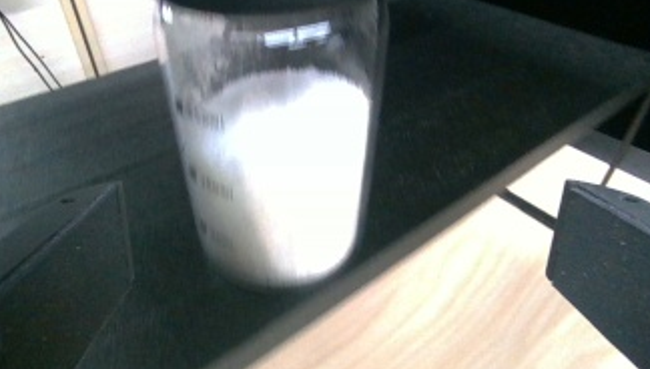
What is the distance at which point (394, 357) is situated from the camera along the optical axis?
0.926ft

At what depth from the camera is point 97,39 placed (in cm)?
182.7

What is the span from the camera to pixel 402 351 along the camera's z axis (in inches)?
11.25

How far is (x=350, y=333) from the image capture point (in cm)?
29.5

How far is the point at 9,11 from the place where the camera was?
60.88 inches

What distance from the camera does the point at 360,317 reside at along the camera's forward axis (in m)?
0.30

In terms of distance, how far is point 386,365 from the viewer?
277 millimetres

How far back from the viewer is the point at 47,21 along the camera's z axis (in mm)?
1656
